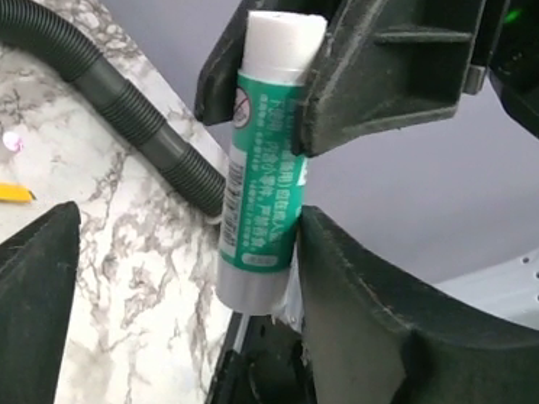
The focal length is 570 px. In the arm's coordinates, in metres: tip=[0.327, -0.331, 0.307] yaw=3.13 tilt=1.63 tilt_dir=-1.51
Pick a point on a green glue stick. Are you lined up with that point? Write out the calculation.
Green glue stick: at (264, 188)
Where the gripper would land, going straight down: (187, 217)
Gap right in the picture ≈ 0.000 m
Gap up in the picture ≈ -0.006 m (as if seen from straight overhead; perspective puts the point's pixel above the landing spot)
Picture right, in the arm's axes = (cos(yaw), sin(yaw)) = (cos(3.13), sin(3.13)) = (-1.000, 0.012)
Picture up, in the arm's axes = (-sin(yaw), cos(yaw)) = (-0.012, -1.000)
Move = gap right × picture right + gap up × picture up = 0.000 × (-1.000, 0.012) + (-0.006) × (-0.012, -1.000) = (0.000, 0.006) m
Goal = tip + move = (0.327, -0.331) + (0.000, 0.006) = (0.327, -0.325) m
Length of the move = √(0.000² + 0.006²) = 0.006 m
Lined up (within 0.02 m)? 0.006 < 0.02, so yes
